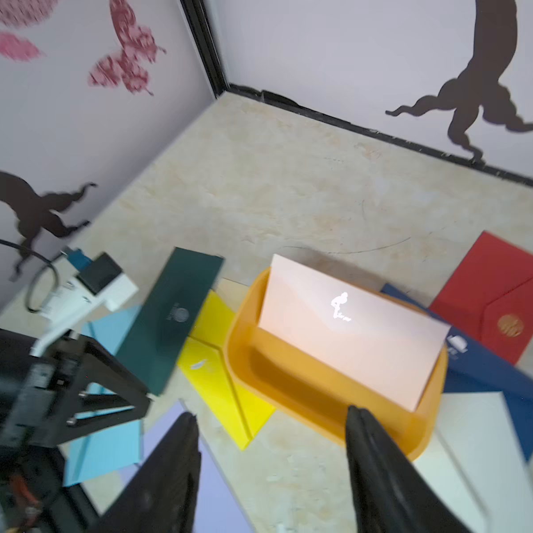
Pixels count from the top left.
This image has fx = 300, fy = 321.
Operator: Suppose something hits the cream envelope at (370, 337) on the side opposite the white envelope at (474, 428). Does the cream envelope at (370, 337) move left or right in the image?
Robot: right
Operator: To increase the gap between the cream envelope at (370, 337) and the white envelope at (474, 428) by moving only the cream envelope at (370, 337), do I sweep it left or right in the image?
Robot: left
